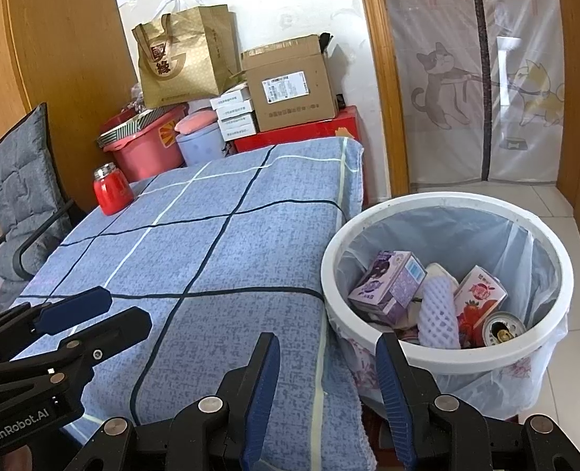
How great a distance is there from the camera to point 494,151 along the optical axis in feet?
4.041

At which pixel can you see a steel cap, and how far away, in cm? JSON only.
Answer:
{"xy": [106, 170], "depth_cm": 62.7}

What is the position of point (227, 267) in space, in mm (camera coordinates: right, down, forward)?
(-69, 34, 353)

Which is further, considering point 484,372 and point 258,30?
point 258,30

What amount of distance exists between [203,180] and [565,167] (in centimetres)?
146.4

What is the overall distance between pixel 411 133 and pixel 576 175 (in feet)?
2.491

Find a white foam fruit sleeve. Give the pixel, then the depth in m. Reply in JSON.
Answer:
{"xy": [438, 311], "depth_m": 0.268}

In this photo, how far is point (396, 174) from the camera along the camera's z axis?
1.153m

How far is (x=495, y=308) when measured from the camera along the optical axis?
0.953 ft

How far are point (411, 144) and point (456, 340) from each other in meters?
1.281

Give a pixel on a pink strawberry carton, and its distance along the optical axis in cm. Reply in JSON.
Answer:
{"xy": [478, 295], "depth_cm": 30.9}

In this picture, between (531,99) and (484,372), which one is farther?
(531,99)

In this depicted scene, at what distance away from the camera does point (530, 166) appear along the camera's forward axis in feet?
3.935

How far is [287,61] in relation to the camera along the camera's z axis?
85.9 cm

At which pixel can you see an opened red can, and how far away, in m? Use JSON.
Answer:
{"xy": [502, 330], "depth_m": 0.230}

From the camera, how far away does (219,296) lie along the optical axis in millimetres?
305

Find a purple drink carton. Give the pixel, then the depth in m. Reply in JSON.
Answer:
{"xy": [388, 285], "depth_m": 0.306}

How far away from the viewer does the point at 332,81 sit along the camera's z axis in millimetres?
1016

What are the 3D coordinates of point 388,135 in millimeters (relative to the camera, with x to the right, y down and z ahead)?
(341, -359, 1073)

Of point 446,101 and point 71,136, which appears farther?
point 446,101

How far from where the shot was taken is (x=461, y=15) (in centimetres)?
93.8

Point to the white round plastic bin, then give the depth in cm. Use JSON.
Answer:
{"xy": [444, 361], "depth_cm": 18.6}

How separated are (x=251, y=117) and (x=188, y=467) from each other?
1.025m
